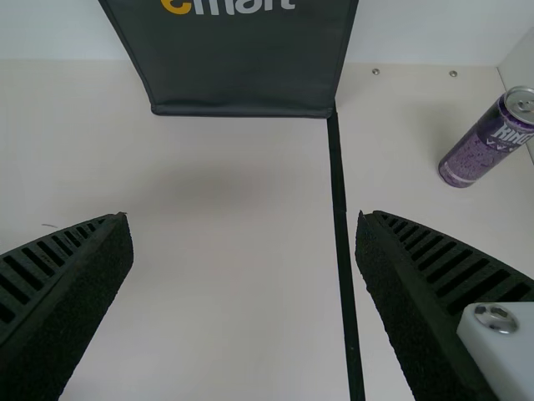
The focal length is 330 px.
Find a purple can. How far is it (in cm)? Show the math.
Position in the image: (505, 127)
Endpoints: (476, 122), (508, 154)
Size in the image = sqrt((508 - 476)^2 + (154 - 122)^2) = 45 px
Physical size: about 5.3 cm
Distance from the camera = focal length * physical size / size in the image = 330 * 5.3 / 45 = 38.9 cm
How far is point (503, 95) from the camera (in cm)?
37.4
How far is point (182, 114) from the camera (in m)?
0.537
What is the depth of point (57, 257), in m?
0.086
